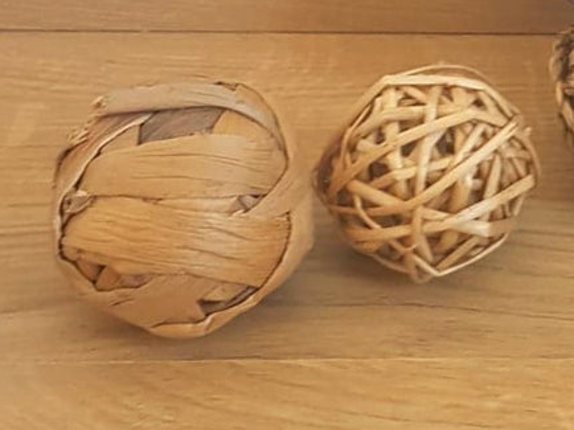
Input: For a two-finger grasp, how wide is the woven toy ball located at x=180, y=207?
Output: 9.6 cm
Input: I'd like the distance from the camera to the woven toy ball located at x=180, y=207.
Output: 72.2 cm
